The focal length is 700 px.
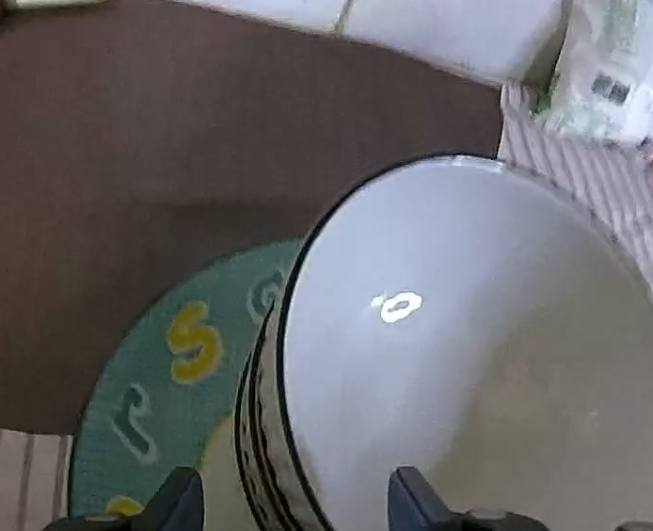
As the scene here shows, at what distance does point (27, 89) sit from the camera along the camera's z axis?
0.33 metres

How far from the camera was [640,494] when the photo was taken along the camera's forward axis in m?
0.16

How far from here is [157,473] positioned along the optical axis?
0.687ft

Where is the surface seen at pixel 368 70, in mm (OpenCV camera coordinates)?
(26, -120, 420)

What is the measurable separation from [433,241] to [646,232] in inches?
12.11

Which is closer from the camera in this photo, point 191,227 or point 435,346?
point 435,346

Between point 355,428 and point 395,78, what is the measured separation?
30.1cm

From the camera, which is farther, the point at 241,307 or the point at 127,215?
the point at 127,215

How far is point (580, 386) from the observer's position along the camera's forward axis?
179mm

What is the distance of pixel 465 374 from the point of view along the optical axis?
18.2 centimetres

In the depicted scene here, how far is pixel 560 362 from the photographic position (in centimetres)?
18.2

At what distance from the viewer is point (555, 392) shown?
0.18 meters

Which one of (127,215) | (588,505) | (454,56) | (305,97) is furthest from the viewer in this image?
(454,56)

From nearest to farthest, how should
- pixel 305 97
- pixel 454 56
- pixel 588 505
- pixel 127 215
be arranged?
1. pixel 588 505
2. pixel 127 215
3. pixel 305 97
4. pixel 454 56

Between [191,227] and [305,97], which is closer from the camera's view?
[191,227]

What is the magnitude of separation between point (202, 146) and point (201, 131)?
0.01 meters

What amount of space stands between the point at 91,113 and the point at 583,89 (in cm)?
29.7

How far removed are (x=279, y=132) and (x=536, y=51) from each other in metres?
0.21

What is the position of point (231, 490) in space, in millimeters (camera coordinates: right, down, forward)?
(-30, 72, 219)

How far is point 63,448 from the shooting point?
0.23 metres

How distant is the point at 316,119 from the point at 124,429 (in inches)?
8.76

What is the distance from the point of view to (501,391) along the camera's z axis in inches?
7.24

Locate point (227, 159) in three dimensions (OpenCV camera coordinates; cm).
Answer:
(-4.8, -5.2, 33.8)
